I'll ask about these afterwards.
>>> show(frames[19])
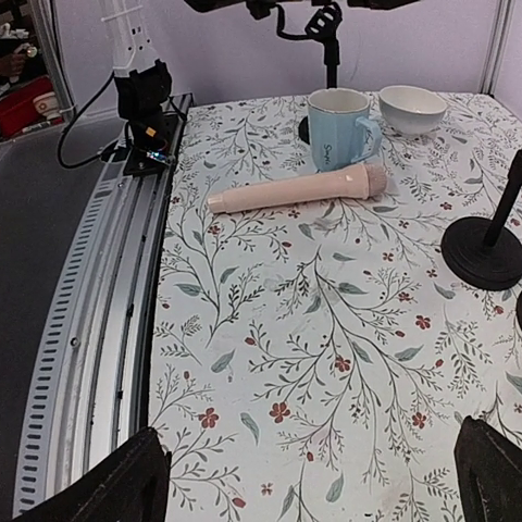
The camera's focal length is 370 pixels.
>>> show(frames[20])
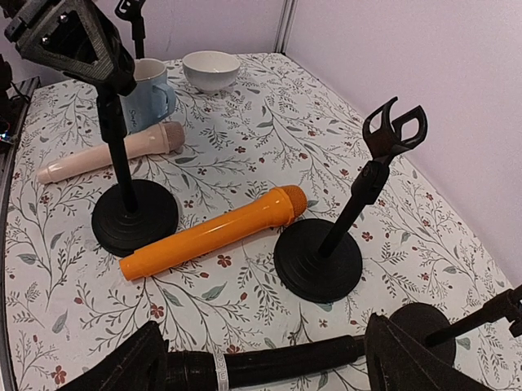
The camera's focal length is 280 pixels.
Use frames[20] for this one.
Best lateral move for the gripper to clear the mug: right.
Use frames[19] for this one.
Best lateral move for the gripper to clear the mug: left.
